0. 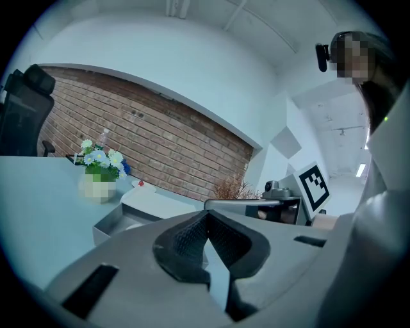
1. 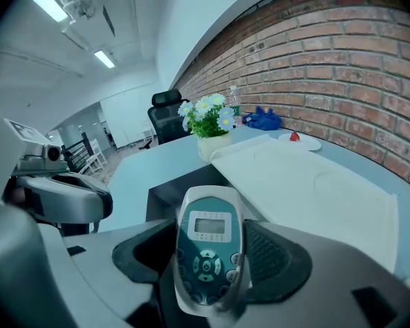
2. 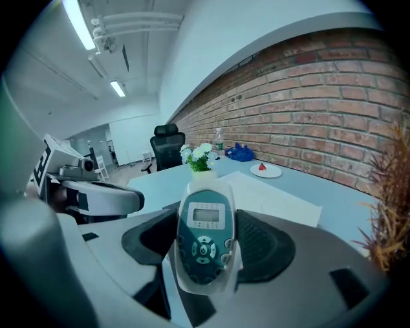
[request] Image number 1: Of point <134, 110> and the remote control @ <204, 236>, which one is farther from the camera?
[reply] Point <134, 110> sits farther back.
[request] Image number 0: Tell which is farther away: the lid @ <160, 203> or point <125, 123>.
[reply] That would be point <125, 123>.
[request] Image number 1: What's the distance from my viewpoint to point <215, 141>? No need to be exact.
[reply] The camera is 28 centimeters from point <215, 141>.
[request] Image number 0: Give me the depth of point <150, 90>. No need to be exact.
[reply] Looks like 62 centimeters.
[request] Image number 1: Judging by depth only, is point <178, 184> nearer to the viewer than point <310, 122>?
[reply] yes
